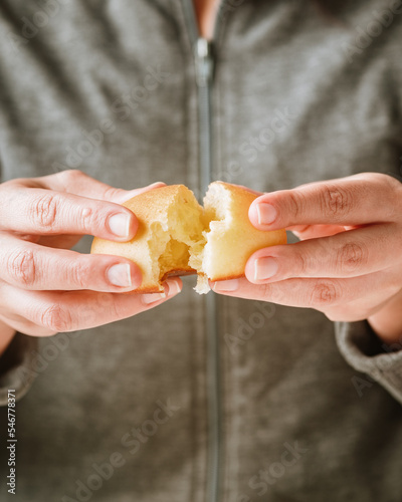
Relative to the camera, the zipper pull at <203, 61> is deeper than the torn bread roll at <191, 236> by 0.07 m.
The depth at the point at <397, 70> is 0.39 m.
From the viewpoint of this photo, the point at <211, 158> is 0.38 m away.
The camera is separated from the point at <170, 328> by 0.39 m.
